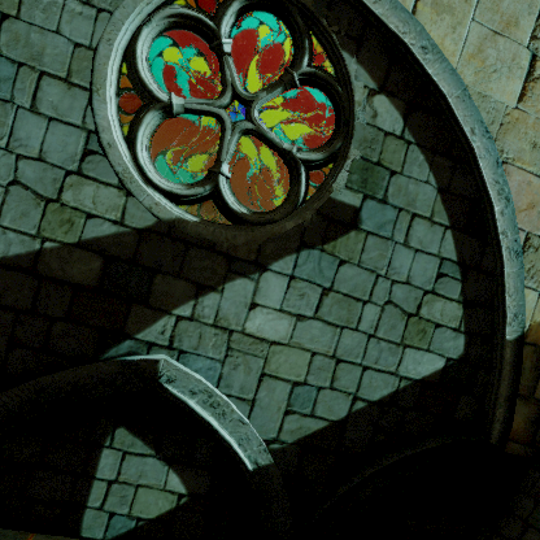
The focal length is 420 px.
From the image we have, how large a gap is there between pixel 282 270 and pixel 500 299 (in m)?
2.96

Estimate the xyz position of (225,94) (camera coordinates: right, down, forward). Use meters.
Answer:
(-0.50, -1.91, 4.84)

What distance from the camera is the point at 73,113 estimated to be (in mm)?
4416

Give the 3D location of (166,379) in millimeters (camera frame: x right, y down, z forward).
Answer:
(-1124, 1215, 4416)

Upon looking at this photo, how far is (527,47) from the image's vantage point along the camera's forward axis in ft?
18.1

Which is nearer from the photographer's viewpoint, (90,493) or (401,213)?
(90,493)

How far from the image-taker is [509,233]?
5.46 metres

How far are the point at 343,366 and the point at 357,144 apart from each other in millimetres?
2664

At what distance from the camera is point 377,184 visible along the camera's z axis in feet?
16.9

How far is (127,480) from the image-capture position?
14.3 feet

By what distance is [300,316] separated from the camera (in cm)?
495

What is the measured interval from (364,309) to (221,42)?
134 inches

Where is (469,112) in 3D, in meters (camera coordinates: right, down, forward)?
(2.43, -1.88, 5.32)

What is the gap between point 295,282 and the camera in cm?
492

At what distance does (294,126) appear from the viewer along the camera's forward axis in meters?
11.1

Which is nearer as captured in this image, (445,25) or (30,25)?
(30,25)

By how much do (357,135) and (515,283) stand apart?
2834mm

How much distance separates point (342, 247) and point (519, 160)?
2.62 m

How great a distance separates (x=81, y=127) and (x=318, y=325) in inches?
132

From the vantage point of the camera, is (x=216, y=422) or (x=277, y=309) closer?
(x=216, y=422)

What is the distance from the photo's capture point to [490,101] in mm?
5402
